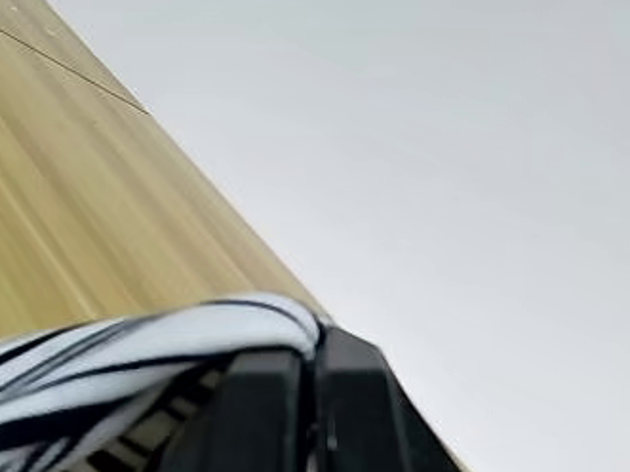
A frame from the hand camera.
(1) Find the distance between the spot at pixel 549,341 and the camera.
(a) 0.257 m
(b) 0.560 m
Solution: b
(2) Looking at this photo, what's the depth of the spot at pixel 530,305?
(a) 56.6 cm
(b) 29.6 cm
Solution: a
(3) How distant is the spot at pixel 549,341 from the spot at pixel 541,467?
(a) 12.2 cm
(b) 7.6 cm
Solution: a
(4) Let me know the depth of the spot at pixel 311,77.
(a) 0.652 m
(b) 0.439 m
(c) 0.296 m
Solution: a
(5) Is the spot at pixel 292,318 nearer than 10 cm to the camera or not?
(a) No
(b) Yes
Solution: b
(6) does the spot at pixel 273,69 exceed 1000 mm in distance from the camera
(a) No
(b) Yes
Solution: a
